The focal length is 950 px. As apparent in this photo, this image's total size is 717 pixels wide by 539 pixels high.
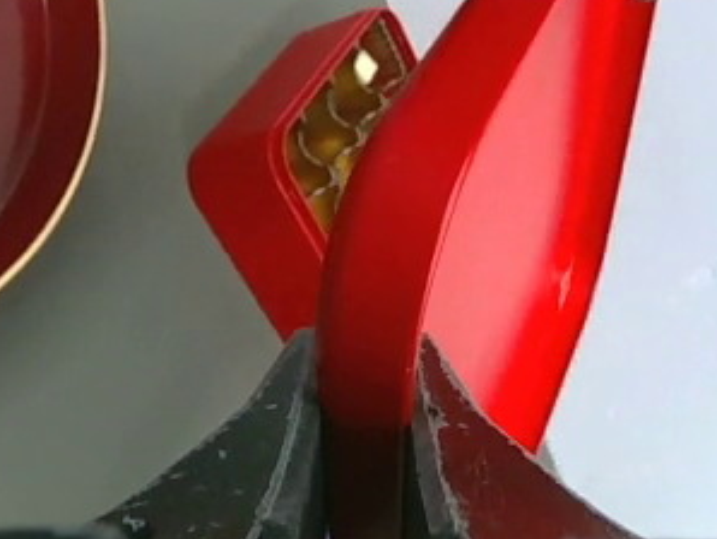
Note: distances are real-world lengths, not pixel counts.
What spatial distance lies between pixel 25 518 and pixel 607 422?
541 mm

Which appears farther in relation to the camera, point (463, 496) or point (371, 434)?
point (371, 434)

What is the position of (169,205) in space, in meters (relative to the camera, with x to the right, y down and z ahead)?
(-0.093, -0.032, 0.468)

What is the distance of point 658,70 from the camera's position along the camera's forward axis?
647mm

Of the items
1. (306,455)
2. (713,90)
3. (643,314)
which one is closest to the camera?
(306,455)

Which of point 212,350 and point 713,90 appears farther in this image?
point 713,90

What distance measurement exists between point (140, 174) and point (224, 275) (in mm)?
72

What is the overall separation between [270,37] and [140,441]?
265mm

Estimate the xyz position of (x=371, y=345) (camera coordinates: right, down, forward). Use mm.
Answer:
(2, 9, 109)

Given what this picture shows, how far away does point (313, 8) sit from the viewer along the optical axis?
0.618 meters

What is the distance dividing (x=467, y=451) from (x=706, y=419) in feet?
2.343

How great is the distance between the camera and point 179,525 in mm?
76

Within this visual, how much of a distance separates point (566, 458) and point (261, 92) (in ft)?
1.526

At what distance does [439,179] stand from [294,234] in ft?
1.217

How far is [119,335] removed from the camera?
42.4 centimetres

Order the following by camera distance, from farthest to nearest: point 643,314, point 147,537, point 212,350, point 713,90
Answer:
1. point 643,314
2. point 713,90
3. point 212,350
4. point 147,537

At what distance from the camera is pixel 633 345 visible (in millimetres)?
749

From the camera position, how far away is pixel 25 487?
37.0 cm

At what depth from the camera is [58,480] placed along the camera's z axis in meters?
0.384

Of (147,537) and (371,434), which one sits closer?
(147,537)

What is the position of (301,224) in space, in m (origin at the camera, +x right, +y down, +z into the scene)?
(-0.028, -0.022, 0.469)

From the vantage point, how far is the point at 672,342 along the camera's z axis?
733 mm

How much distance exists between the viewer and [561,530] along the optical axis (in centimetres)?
7.6
